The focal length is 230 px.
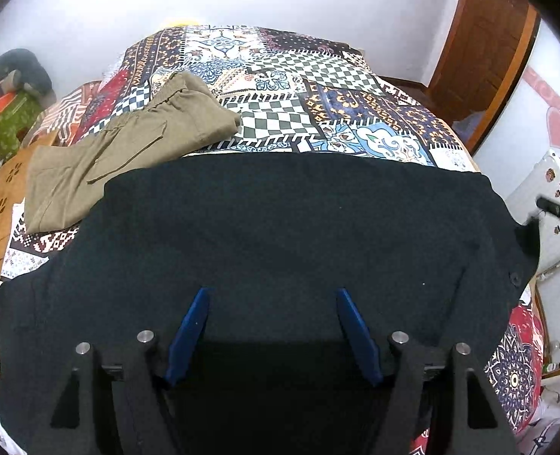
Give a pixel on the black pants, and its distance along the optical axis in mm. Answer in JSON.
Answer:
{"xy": [279, 229], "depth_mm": 141}

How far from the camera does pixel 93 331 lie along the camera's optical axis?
100 millimetres

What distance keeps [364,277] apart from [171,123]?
24.8cm

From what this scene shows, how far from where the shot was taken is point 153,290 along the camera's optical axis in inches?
4.71

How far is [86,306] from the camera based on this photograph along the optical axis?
108 millimetres

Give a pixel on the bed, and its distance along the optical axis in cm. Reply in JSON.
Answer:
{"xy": [349, 100], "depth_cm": 29.6}

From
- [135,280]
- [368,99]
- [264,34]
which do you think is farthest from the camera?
[264,34]

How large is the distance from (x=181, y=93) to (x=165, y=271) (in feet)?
0.815

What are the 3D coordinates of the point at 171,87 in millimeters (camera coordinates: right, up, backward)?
(-151, 198, -261)

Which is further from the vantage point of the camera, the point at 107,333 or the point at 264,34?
the point at 264,34

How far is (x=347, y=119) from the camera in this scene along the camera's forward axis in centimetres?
28.5

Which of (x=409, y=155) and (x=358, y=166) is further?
(x=409, y=155)

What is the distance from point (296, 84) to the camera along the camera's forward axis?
0.298m

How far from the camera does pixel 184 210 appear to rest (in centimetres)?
14.3

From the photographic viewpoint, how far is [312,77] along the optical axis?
34.8 cm

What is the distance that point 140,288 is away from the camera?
0.392ft

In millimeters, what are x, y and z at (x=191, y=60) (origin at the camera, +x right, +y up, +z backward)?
(-189, 367, -389)

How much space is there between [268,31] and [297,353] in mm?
731

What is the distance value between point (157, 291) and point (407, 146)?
312 millimetres

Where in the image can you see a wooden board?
(2, 199)
